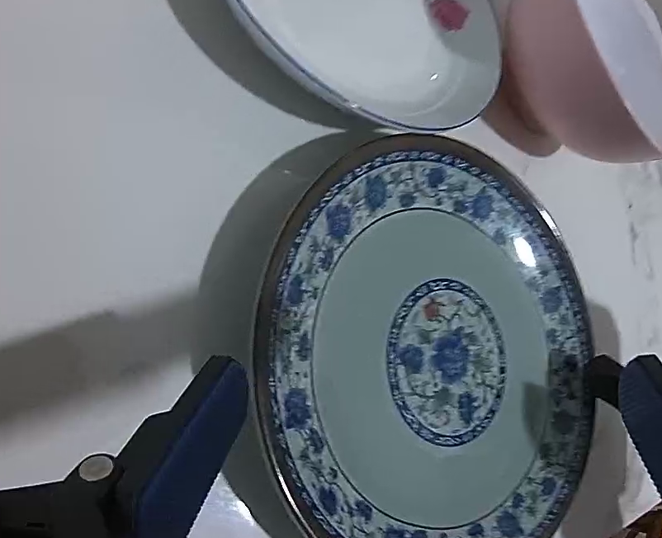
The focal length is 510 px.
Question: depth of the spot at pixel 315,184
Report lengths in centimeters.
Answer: 17.5 cm

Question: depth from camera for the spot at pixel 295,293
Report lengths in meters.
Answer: 0.172 m

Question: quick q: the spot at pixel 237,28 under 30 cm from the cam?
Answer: yes

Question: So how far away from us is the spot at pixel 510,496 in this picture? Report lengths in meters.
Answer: 0.213 m

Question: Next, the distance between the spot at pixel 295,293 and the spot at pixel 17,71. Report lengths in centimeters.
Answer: 12.5 cm

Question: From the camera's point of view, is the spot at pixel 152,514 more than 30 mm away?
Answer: yes

